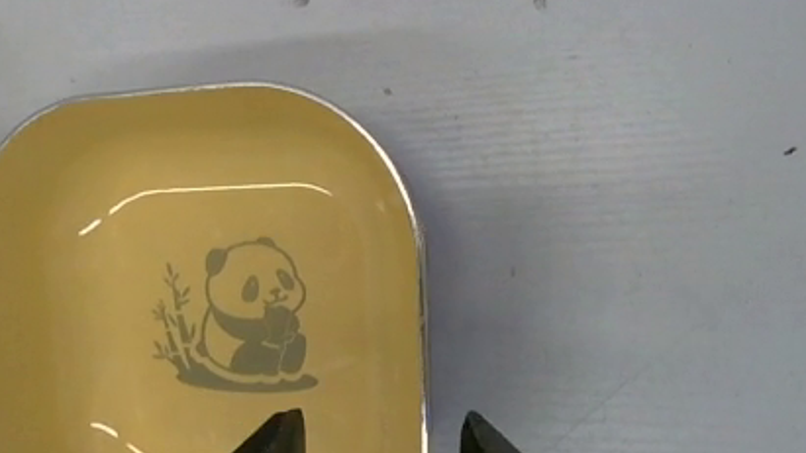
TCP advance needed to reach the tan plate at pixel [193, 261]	0.089 metres
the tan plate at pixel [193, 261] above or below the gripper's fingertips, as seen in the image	above
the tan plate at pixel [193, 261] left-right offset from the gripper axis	left: 0.060 metres
